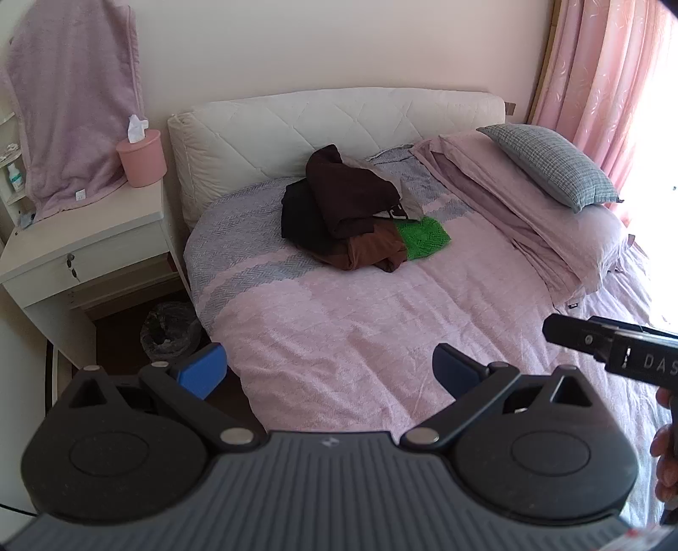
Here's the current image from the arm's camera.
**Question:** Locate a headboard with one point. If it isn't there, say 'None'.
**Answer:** [322, 127]

